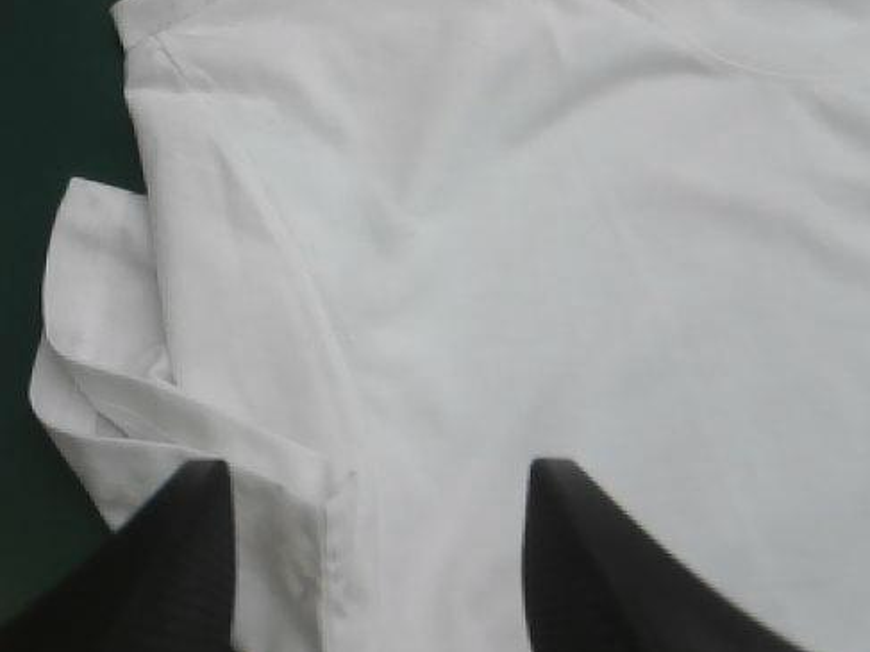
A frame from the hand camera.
Q: For alignment with the T-shirt seen at column 583, row 183, what lateral step should the arm take?
A: The lateral shift required before the jaws line up with the T-shirt seen at column 583, row 183 is 7.4 centimetres to the right.
Q: If the gripper moves 10 centimetres in the direction it points, is it still short of the T-shirt seen at column 583, row 183, or not?
A: yes
